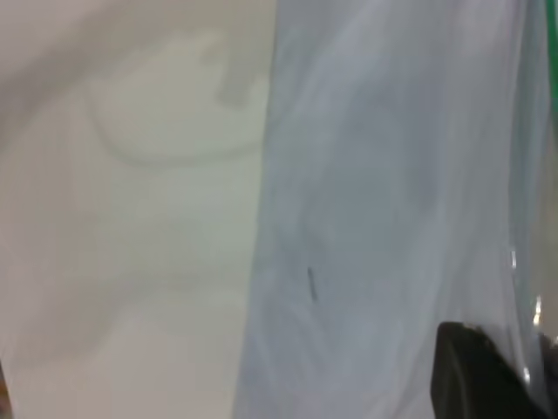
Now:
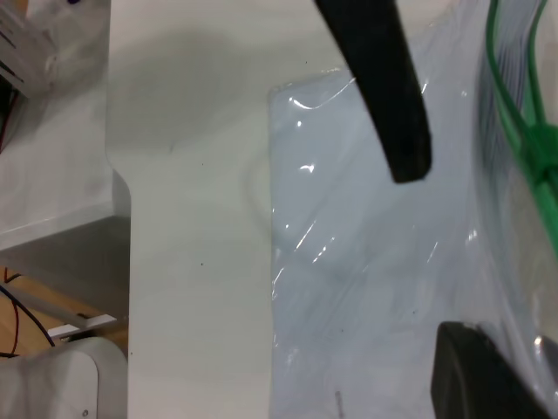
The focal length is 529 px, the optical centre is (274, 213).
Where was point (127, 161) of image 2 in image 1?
out of view
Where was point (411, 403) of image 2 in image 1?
[232, 290]
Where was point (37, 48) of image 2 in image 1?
out of view
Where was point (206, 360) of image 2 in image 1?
[73, 339]
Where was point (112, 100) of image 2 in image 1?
out of view
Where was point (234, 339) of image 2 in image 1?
[90, 310]
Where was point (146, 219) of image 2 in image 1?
out of view
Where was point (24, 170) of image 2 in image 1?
out of view
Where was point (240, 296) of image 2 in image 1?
[85, 273]
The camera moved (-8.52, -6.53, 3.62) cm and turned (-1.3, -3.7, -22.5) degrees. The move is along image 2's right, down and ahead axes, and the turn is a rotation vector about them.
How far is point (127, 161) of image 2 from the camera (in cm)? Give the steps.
In image 1: out of view, so can't triangulate
Depth by eye ~ 41.0 cm
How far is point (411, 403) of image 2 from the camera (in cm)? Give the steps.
In image 1: (232, 290)
Lens distortion: small
Corrected for the turn = (232, 290) rotated by (1.3, 3.7, 22.5) degrees = (242, 263)
Shift in x = 242 - 411 = -169 px
Pixels from centre = 242 - 274 = -32 px
Depth = (focal length * move right - pixels from centre * move ahead) / shift = (529 * (-8.52) - (-32) * 3.62) / (-169) = (-4507.08 - (-115.84)) / (-169) = -4391.24 / (-169) = 26.0 cm
